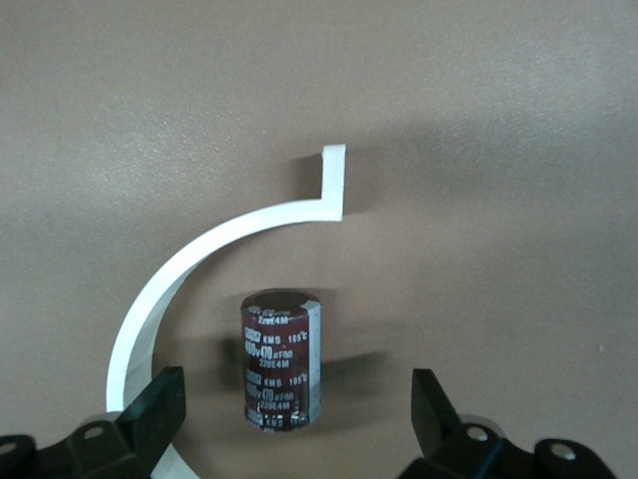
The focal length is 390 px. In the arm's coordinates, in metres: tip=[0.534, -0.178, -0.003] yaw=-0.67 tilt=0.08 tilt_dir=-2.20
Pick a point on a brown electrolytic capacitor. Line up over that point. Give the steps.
Brown electrolytic capacitor: pixel (283, 359)
Going straight down, the gripper lands at: (297, 390)
Gap right in the image ≈ -0.003 m
Gap up in the image ≈ 0.026 m
Image right, in the arm's axes = (cos(yaw), sin(yaw)) = (cos(-0.67), sin(-0.67)) = (0.784, -0.621)
Image up, in the arm's axes = (-sin(yaw), cos(yaw)) = (0.621, 0.784)
Move = gap right × image right + gap up × image up = -0.003 × (0.784, -0.621) + 0.026 × (0.621, 0.784) = (0.014, 0.022) m
Target = tip + move = (0.534, -0.178) + (0.014, 0.022) = (0.548, -0.156) m
Distance to move = √(0.014² + 0.022²) = 0.026 m
Already lined up (within 0.02 m)? 0.026 ≥ 0.02, so no
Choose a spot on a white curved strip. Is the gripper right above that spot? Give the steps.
White curved strip: pixel (175, 283)
Going straight down, the gripper lands at: (297, 390)
Gap right in the image ≈ -0.042 m
Gap up in the image ≈ 0.053 m
Image right, in the arm's axes = (cos(yaw), sin(yaw)) = (cos(-0.67), sin(-0.67)) = (0.784, -0.621)
Image up, in the arm's axes = (-sin(yaw), cos(yaw)) = (0.621, 0.784)
Move = gap right × image right + gap up × image up = -0.042 × (0.784, -0.621) + 0.053 × (0.621, 0.784) = (0.000, 0.068) m
Target = tip + move = (0.534, -0.178) + (0.000, 0.068) = (0.534, -0.110) m
Distance to move = √(0.000² + 0.068²) = 0.068 m
Lined up (within 0.02 m)? 0.068 ≥ 0.02, so no
